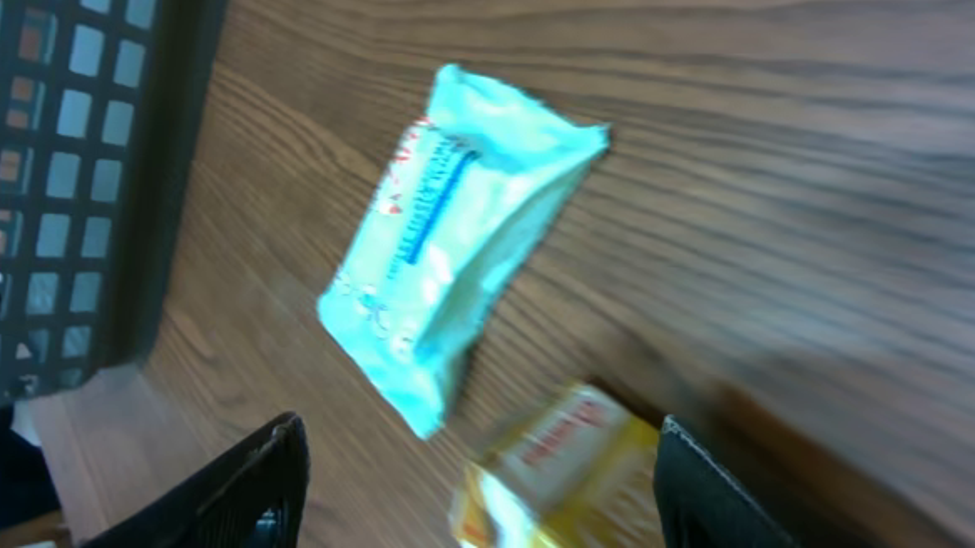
**Question:** Vertically, in the gripper's view, how far is the packet @ <492, 156> from the jaws' center line?
**Answer:** 2.0 centimetres up

**Question:** Along the approach axis only, how far from the fingertips to the packet @ <492, 156>?
**Answer:** About 11.5 centimetres

**Question:** Sideways, where's the packet @ <492, 156> compared to the fingertips?
**Answer:** 0.4 centimetres right

